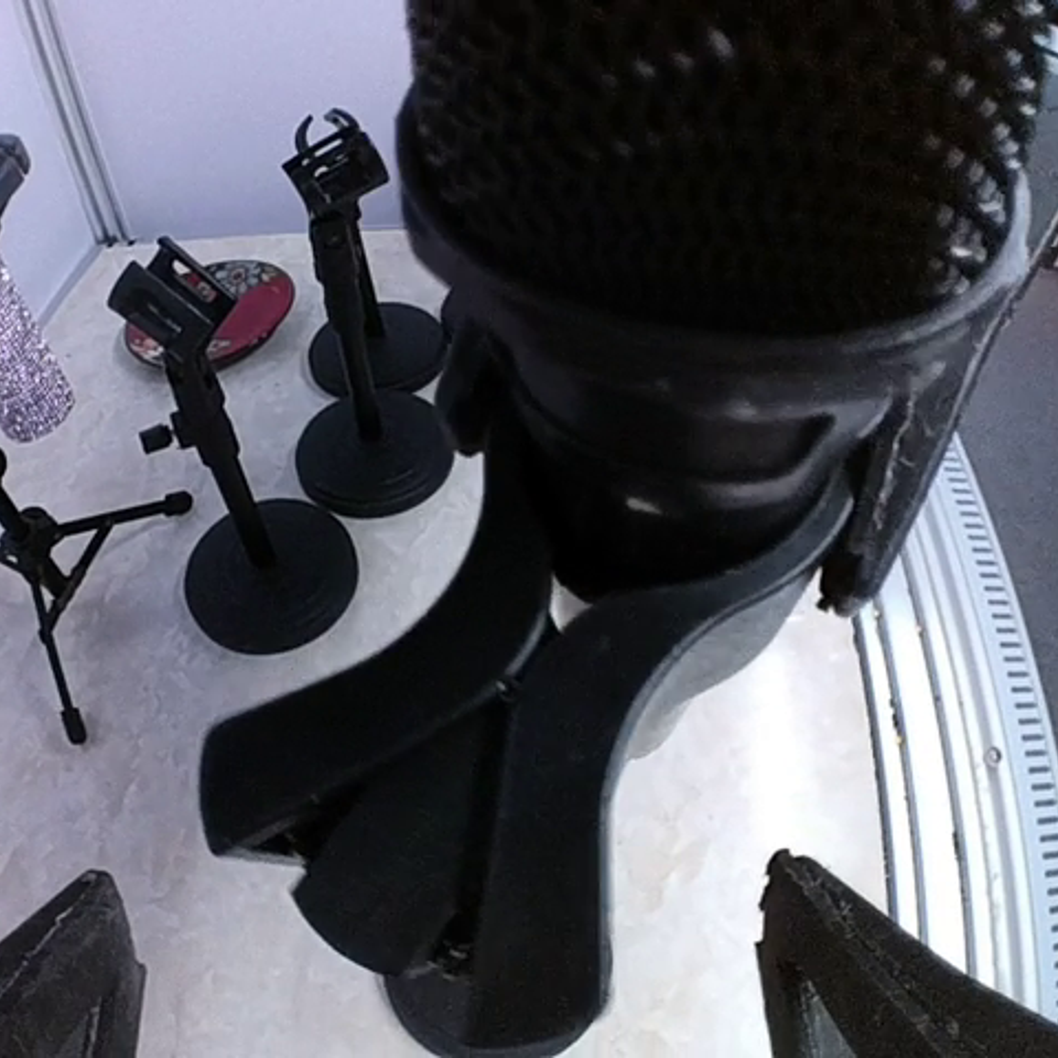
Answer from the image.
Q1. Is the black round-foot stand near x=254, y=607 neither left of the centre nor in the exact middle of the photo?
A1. no

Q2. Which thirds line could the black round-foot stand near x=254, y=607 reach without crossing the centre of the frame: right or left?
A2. left

